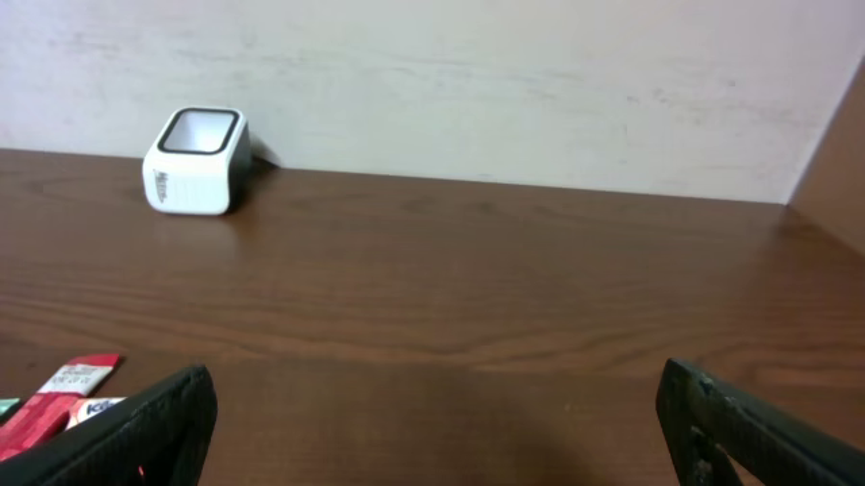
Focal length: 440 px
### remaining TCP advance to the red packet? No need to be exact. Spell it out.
eleven centimetres

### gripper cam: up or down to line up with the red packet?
down

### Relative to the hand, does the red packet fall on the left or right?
left

